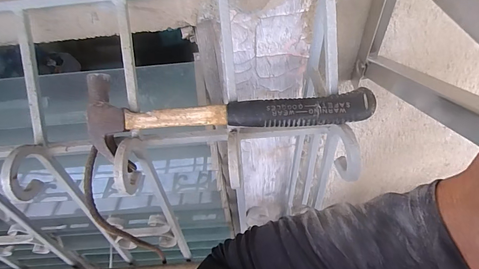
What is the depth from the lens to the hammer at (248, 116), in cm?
29.5
